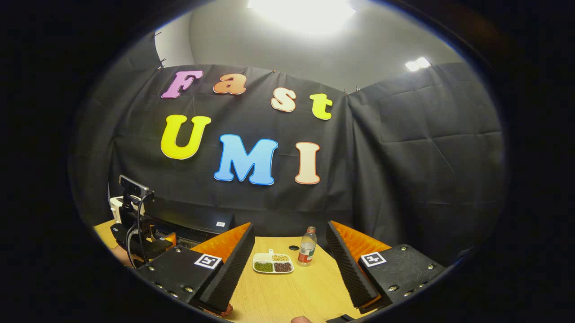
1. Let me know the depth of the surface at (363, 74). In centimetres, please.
It's roughly 107.0 cm from the lens.
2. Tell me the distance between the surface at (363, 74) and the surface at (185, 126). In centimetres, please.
That's roughly 164.9 cm.
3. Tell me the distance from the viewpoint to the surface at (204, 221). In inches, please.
16.2 in from the camera.
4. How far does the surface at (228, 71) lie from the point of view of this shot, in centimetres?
The depth is 78.5 cm.
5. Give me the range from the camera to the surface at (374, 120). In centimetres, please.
85.0 cm.
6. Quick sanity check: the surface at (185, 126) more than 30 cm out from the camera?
Yep.
